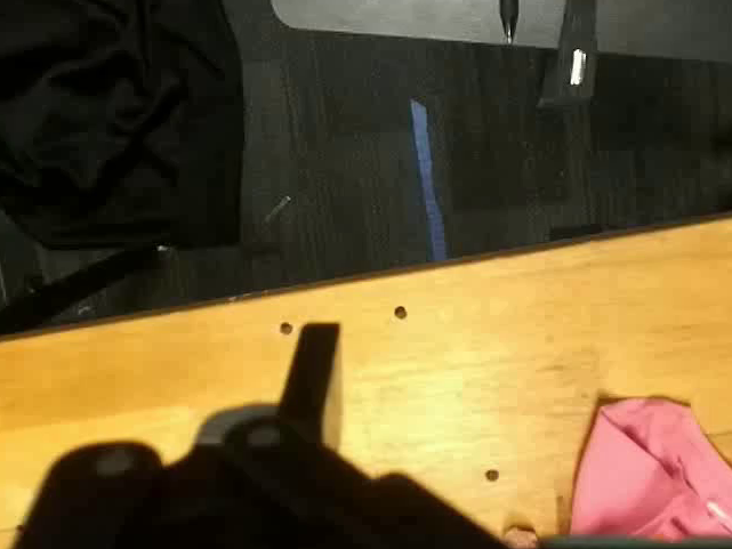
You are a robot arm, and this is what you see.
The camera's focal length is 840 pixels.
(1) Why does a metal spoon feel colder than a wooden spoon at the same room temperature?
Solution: Metal conducts heat away from the hand more quickly than wood does.
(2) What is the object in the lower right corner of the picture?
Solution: It is a piece of pink fabric.
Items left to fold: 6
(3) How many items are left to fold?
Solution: 6 items
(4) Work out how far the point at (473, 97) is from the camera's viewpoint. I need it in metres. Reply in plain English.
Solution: It's roughly 1.459 m from the lens.
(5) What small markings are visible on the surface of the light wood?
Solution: Small, dark round holes
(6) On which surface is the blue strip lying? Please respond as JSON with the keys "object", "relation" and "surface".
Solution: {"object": "blue strip", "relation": "on", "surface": "dark surface"}
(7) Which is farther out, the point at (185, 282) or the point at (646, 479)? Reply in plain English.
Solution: the point at (185, 282)
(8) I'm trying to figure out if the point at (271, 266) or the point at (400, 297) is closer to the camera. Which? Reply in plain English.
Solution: That's the point at (400, 297).
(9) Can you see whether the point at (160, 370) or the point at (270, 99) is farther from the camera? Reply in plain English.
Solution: Looks like the point at (270, 99).
